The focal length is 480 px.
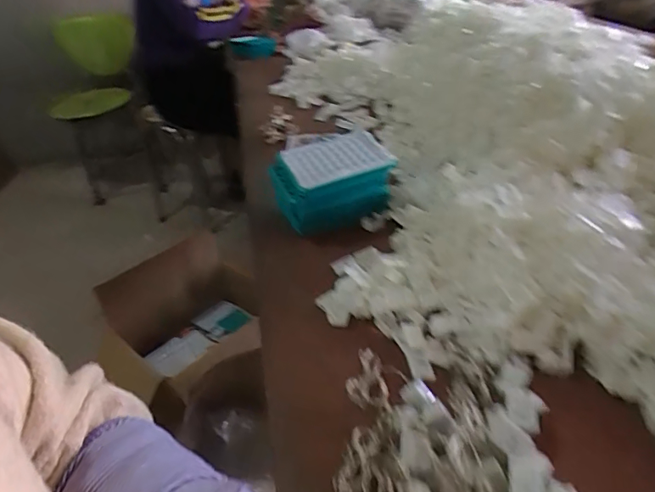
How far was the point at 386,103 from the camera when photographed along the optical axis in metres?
1.027

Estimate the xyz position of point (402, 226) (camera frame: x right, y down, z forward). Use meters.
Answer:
(0.095, -0.025, 0.604)

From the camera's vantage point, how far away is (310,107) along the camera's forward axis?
1.069 metres

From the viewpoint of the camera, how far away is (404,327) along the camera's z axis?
45.9 centimetres

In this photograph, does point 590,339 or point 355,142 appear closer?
point 590,339

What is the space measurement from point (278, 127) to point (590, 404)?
725 mm

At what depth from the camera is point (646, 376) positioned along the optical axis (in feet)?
1.307

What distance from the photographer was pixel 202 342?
148.0 cm

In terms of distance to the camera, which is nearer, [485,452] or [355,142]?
[485,452]

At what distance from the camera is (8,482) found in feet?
0.682

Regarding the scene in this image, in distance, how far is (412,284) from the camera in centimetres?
49.8

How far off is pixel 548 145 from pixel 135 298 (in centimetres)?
135.2

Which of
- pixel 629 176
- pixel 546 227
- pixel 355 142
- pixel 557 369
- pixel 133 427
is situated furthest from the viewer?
pixel 355 142

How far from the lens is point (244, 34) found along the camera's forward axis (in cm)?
172.2

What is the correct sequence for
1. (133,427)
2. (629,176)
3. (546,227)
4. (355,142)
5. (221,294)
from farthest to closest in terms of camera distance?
(221,294) > (355,142) > (629,176) > (546,227) > (133,427)

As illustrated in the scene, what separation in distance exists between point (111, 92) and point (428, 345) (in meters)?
2.562

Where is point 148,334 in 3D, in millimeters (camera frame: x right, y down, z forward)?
(-569, 282, 1515)

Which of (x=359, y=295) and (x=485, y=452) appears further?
(x=359, y=295)

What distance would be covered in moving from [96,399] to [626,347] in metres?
0.423

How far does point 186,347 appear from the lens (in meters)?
1.474

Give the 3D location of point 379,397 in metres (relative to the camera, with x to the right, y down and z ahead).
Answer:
(0.043, 0.124, 0.389)

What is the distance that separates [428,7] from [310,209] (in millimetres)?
1353

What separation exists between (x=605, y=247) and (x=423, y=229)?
19.0cm
